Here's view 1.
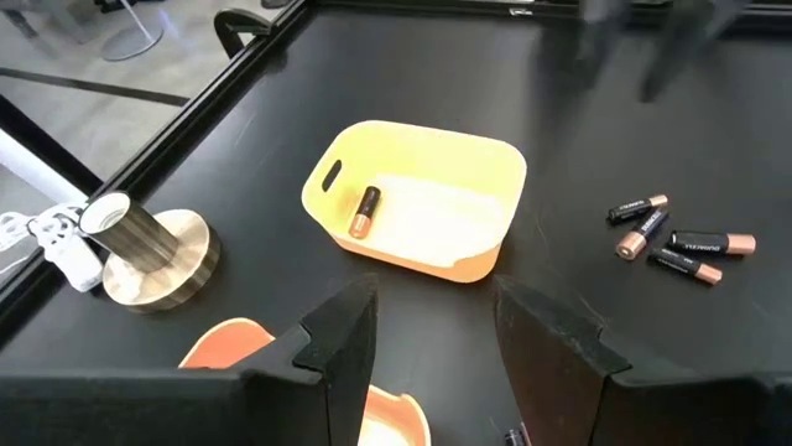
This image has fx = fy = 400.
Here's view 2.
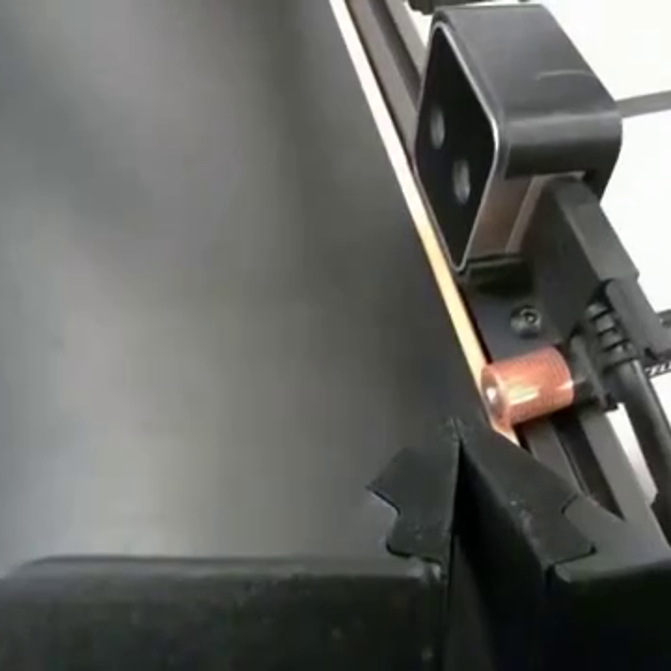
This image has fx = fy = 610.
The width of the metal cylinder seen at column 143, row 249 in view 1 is 4.2 cm.
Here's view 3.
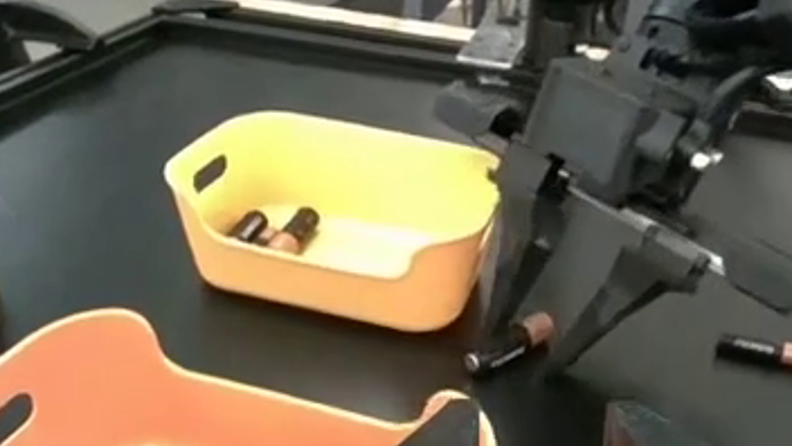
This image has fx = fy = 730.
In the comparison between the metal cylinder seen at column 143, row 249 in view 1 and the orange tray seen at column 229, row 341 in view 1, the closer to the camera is the orange tray.
